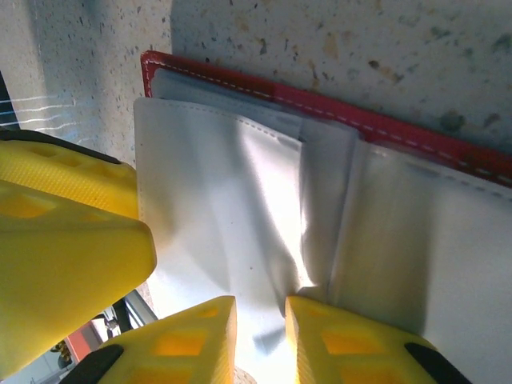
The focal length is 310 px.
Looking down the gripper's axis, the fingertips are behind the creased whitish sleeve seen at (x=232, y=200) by 13 millimeters.
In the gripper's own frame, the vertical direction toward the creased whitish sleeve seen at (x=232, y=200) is up.
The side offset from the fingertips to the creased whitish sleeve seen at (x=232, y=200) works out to 9 millimeters to the left.
